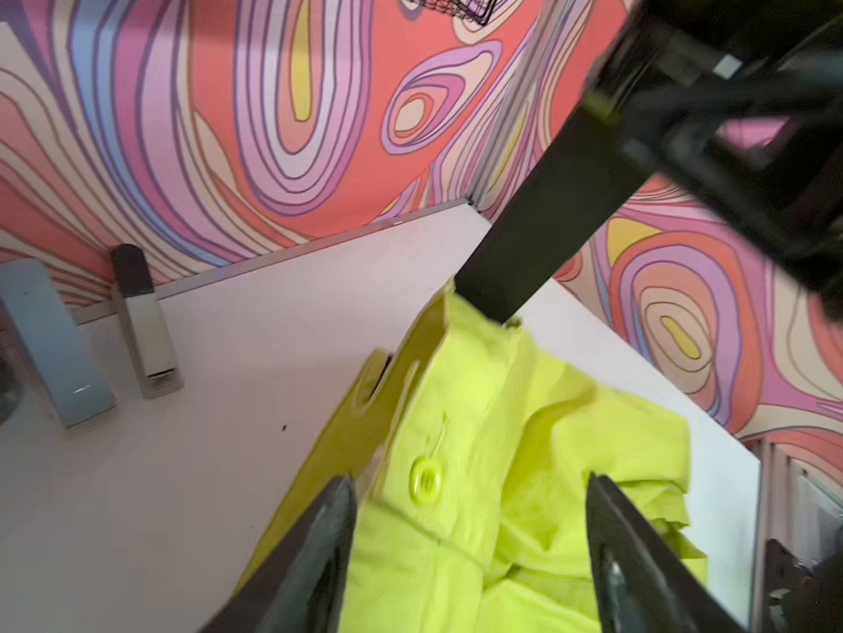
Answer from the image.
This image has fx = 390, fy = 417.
Query: Would moving the gripper 7 inches in its pointing direction leave it still before the stapler? Return JSON.
Result: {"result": true}
Query: How far ahead of the fingertips, along the gripper's axis, is the grey block (inches)? Return JSON.
Result: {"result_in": 8.1}
Query: Is the target, the grey block, left or right of where the fingers are? Return JSON.
Result: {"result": "left"}
